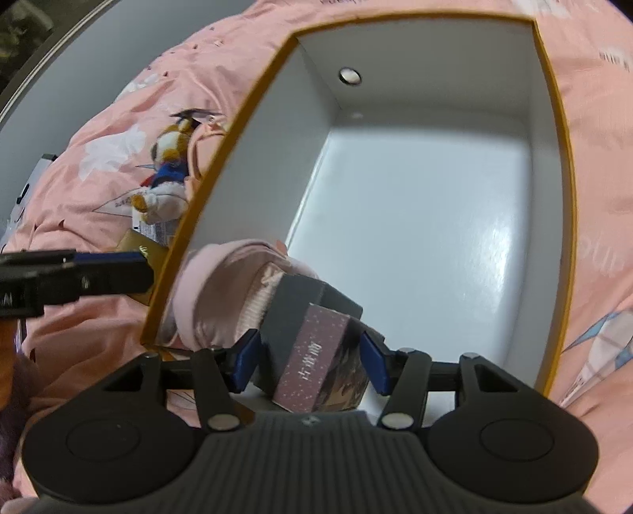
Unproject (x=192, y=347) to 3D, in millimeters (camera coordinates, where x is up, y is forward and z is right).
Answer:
(-48, 162, -71)

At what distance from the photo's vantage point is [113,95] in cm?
99.1

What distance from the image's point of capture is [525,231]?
19.0 centimetres

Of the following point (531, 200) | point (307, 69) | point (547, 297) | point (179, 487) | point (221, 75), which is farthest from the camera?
point (221, 75)

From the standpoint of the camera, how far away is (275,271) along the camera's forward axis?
19.0 centimetres

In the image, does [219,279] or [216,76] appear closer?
[219,279]

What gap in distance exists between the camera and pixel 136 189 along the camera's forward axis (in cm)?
30.9

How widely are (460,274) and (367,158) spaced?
5.69 inches

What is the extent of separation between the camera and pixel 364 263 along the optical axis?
24.7 centimetres

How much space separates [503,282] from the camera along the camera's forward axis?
0.191m

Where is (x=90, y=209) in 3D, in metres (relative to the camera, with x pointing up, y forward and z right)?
(0.070, 0.285, -0.270)

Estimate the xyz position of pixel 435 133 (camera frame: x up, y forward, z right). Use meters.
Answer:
(0.128, 0.249, 0.120)

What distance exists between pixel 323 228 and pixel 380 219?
0.055 m

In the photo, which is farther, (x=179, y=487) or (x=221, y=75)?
(x=221, y=75)

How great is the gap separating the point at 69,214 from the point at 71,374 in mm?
196

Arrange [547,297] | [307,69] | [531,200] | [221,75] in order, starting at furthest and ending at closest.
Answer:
1. [221,75]
2. [307,69]
3. [531,200]
4. [547,297]

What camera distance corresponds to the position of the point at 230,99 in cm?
35.7

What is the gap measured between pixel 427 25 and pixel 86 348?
423mm

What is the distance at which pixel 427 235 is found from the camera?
229 mm

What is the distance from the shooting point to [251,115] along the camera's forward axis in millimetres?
210

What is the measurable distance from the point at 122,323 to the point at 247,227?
0.170 metres

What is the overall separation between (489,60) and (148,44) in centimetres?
154.9

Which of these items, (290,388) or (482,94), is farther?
(482,94)
